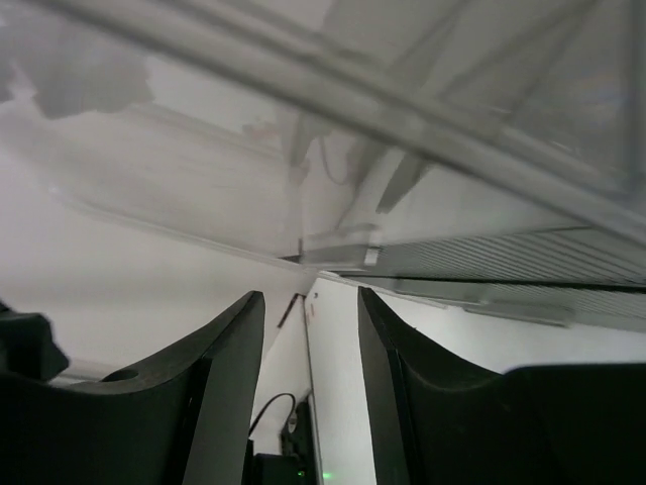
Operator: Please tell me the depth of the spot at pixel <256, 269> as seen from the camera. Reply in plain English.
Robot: In camera coordinates, the spot at pixel <256, 269> has a depth of 26.7 inches.
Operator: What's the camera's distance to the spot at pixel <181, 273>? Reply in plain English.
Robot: The distance from the camera to the spot at pixel <181, 273> comes out to 25.9 inches.
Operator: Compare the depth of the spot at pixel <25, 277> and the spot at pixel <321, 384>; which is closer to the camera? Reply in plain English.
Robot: Between the spot at pixel <321, 384> and the spot at pixel <25, 277>, the nearer to the camera turns out to be the spot at pixel <321, 384>.
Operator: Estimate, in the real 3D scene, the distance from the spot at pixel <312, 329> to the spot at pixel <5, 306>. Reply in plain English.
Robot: The 3D distance between the spot at pixel <312, 329> and the spot at pixel <5, 306> comes to 15.4 inches.
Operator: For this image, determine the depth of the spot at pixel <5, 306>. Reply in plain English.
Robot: The spot at pixel <5, 306> sits 12.7 inches from the camera.
